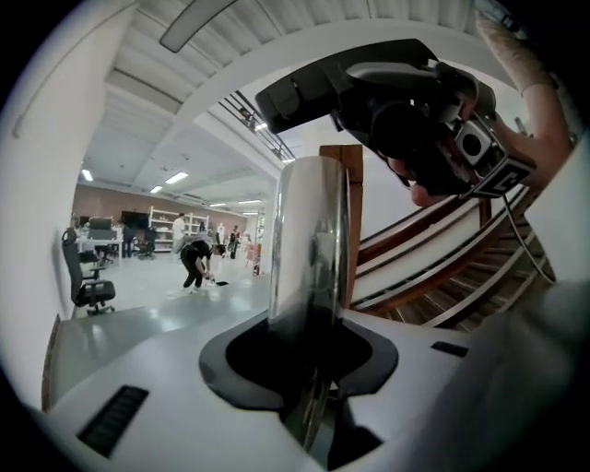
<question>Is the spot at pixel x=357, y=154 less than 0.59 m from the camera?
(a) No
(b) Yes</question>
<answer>(b) Yes</answer>
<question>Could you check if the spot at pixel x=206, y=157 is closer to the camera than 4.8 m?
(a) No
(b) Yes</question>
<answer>(b) Yes</answer>
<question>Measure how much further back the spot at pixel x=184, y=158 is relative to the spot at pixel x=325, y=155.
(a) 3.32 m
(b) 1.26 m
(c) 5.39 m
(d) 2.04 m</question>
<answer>(d) 2.04 m</answer>
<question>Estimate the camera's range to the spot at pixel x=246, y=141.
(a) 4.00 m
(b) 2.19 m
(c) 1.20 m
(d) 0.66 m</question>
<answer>(b) 2.19 m</answer>
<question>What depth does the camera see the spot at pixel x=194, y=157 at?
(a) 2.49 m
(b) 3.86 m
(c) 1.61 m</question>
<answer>(a) 2.49 m</answer>
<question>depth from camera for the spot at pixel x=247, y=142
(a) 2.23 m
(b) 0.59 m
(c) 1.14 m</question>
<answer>(a) 2.23 m</answer>
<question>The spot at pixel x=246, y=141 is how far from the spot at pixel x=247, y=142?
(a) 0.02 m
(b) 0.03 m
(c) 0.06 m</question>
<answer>(b) 0.03 m</answer>
